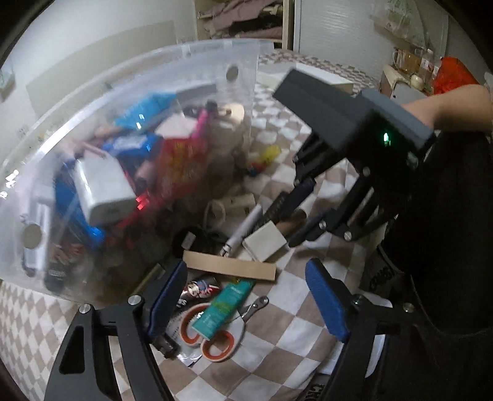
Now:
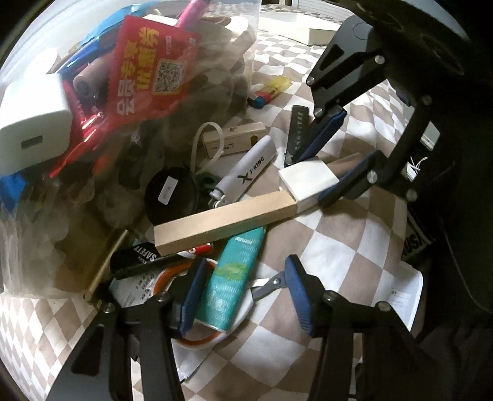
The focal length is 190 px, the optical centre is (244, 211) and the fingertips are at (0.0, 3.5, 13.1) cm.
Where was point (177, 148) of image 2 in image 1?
[194, 211]
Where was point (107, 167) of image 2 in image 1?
[151, 226]
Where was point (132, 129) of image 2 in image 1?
[168, 204]
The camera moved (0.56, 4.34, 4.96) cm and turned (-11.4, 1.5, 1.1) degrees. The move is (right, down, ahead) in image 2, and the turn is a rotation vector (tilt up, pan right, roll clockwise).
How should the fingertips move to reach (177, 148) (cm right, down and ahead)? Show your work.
In image 1: (194, 211)
Lens distortion: too large to triangulate
Estimated depth ~ 16.9 cm
Right of the camera ~ -6.5 cm
Down from the camera ~ -6.1 cm
Offset = (right, down, depth) - fingertips = (-6.5, -6.1, 16.9) - (0.0, 3.5, 13.1) = (-6.5, -9.6, 3.8) cm
If I closed now, would that point be between the fingertips? no
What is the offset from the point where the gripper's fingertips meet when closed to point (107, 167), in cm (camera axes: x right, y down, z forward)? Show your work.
In image 1: (151, 226)
Lens distortion: too large to triangulate
Estimated depth ~ 11.8 cm
Right of the camera ~ -10.7 cm
Down from the camera ~ -3.4 cm
Offset = (right, down, depth) - fingertips = (-10.7, -3.4, 11.8) - (0.0, 3.5, 13.1) = (-10.7, -6.9, -1.3) cm
If I closed now, would that point be between the fingertips? no
